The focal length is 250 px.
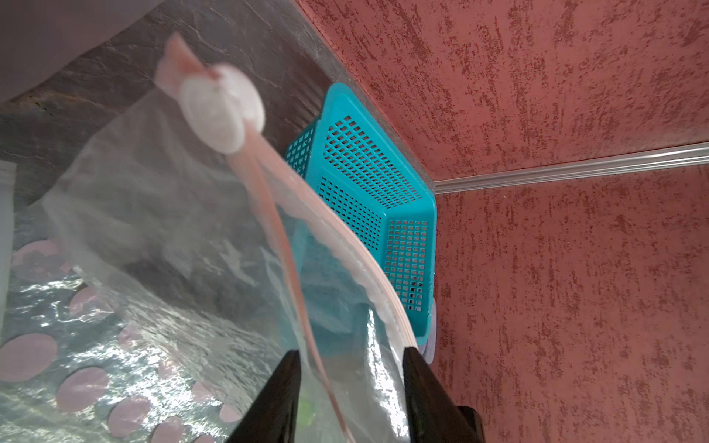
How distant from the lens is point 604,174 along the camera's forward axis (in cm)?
64.8

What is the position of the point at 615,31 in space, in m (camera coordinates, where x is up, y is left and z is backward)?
(0.253, -0.380, -0.357)

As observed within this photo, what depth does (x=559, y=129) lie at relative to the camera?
1.829 ft

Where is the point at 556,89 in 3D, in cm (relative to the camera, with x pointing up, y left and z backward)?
(22.7, -38.1, -46.1)

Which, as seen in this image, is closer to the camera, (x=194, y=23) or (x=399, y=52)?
(x=194, y=23)

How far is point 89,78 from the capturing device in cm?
19.0

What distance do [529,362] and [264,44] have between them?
0.855 m

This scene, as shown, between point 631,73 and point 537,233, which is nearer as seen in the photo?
point 631,73

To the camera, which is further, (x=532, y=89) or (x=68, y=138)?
(x=532, y=89)

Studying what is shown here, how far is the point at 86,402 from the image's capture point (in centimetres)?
18.2

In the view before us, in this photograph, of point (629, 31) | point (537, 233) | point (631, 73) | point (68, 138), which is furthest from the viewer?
point (537, 233)

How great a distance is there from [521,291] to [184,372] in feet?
2.551

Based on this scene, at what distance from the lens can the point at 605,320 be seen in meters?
0.582

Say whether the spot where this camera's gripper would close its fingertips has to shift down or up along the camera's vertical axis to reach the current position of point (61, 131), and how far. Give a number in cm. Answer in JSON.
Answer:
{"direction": "up", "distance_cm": 11.0}

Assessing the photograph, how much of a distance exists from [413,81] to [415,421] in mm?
530

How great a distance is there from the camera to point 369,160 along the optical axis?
1.262 ft

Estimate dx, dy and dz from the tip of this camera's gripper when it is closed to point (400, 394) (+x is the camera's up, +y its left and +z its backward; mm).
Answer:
(-15, -19, -4)

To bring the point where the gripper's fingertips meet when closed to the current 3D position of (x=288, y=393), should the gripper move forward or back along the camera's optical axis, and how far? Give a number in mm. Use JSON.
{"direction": "back", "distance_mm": 19}

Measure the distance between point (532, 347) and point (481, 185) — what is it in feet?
1.490

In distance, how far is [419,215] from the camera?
1.696ft

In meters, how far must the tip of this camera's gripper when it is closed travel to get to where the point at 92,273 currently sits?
0.208

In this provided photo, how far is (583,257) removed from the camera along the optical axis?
634 millimetres

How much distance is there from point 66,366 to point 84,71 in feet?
0.668

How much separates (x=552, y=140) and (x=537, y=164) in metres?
0.120

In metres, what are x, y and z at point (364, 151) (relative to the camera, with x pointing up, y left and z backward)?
(0.094, -0.018, -0.368)

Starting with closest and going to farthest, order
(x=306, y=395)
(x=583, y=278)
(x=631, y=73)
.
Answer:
(x=306, y=395), (x=631, y=73), (x=583, y=278)

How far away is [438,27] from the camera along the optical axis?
15.32 inches
